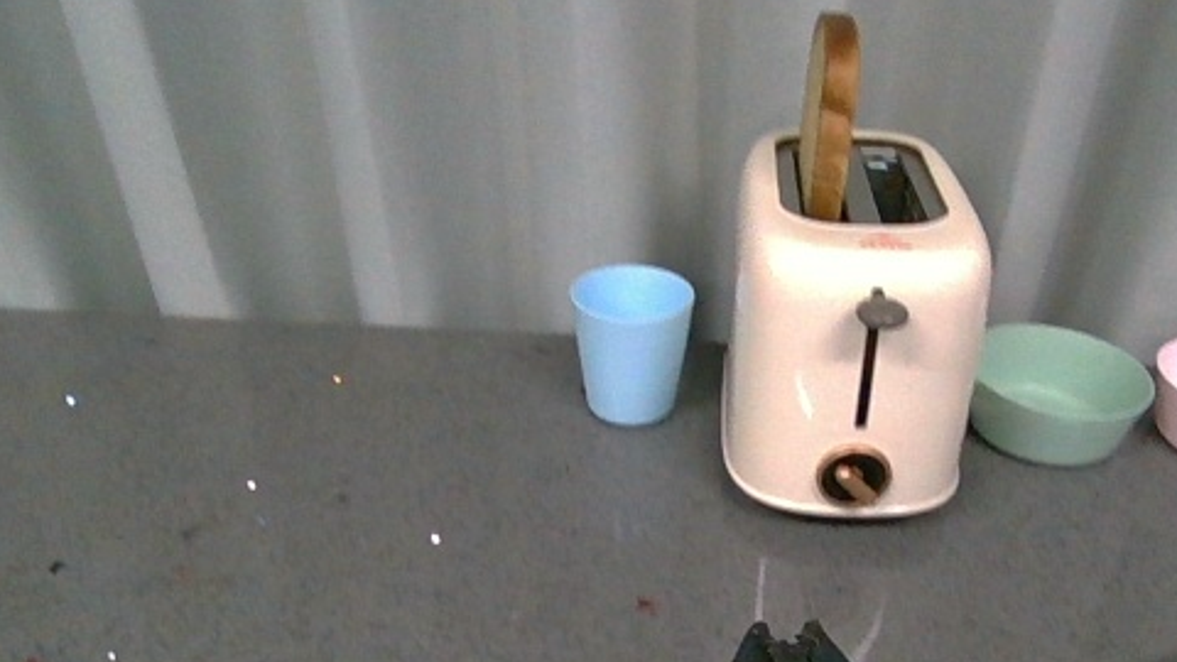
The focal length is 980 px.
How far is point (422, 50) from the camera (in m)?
0.66
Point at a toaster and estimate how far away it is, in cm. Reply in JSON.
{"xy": [861, 310], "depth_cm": 45.7}
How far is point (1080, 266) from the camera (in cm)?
73.3
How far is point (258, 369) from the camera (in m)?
0.70
